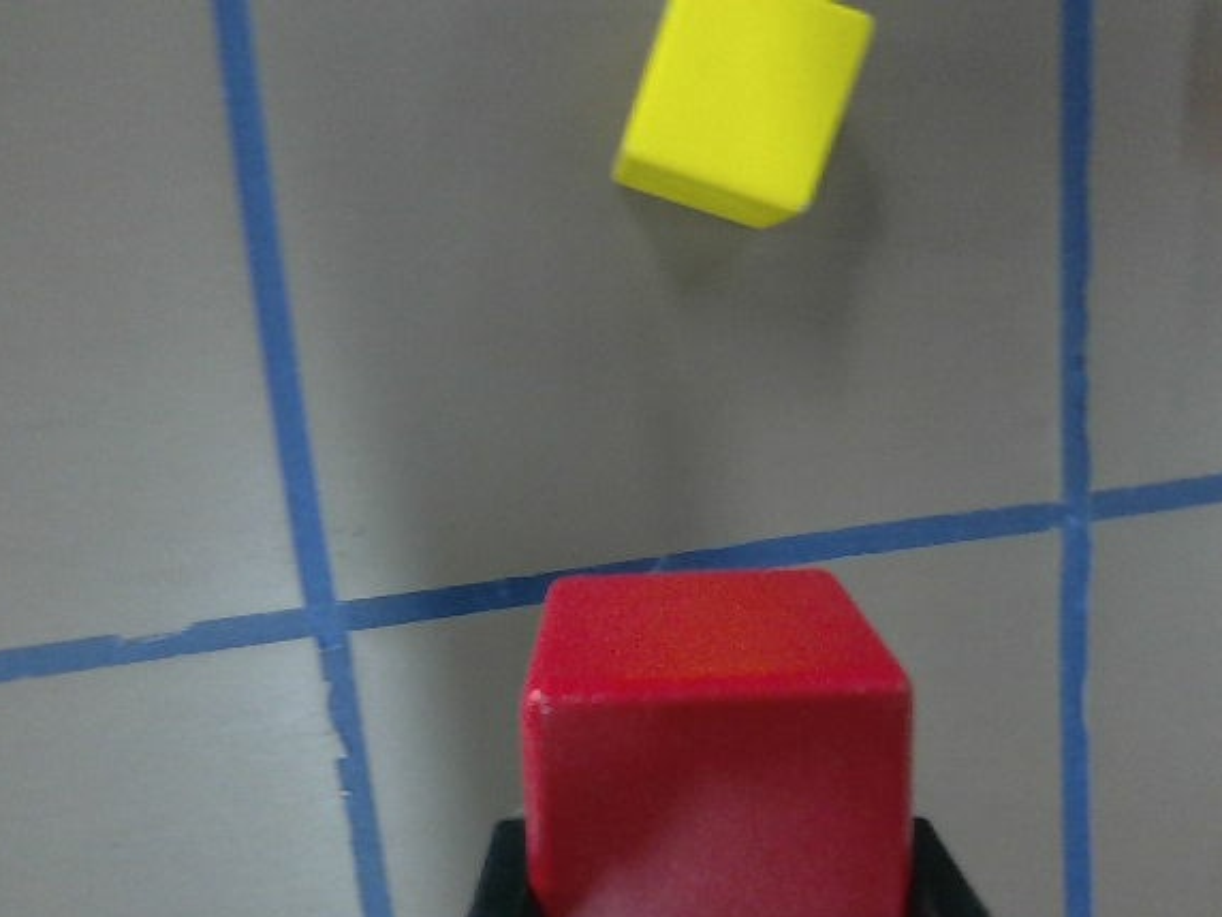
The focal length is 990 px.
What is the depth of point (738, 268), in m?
0.301
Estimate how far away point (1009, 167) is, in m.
0.301
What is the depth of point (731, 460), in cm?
31.2
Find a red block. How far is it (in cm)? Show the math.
Location: (718, 717)
Edge pixels: (525, 800), (908, 791)
Size in the image = sqrt((908 - 525)^2 + (800 - 791)^2) = 383 px
Real size: about 5.2 cm
Distance from the camera = focal length * real size / size in the image = 990 * 5.2 / 383 = 13.4 cm
